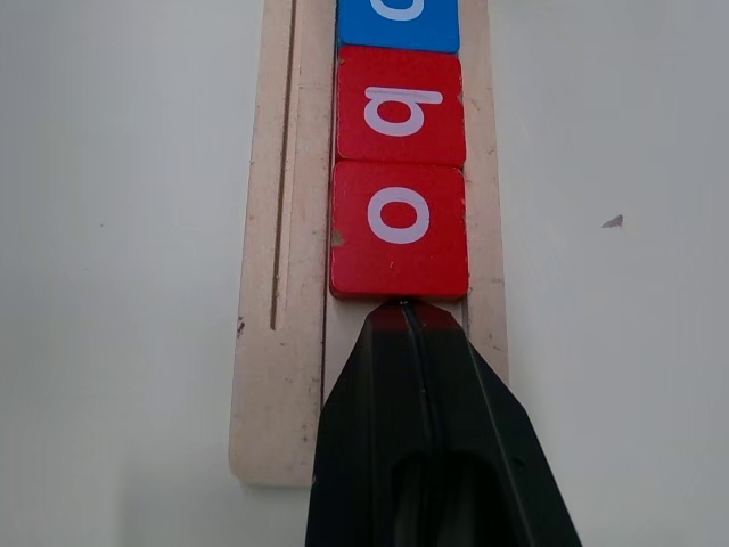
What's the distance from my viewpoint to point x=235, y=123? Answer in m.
0.111 m, roughly.
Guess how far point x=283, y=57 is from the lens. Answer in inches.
About 4.3 in from the camera.
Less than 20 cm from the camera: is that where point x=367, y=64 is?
Yes
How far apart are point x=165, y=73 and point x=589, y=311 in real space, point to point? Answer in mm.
Around 121 mm, point to point.
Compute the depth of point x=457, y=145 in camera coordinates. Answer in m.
Around 0.104 m.
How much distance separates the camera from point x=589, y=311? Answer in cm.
Looks like 11.0 cm.
